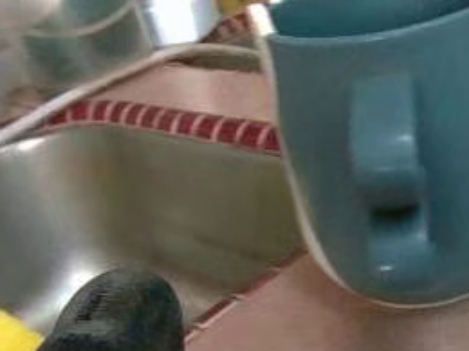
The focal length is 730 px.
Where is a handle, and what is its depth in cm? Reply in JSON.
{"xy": [381, 119], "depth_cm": 18.1}
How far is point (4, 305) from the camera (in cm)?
55.0
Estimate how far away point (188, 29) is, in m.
0.615
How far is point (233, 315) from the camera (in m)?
0.263
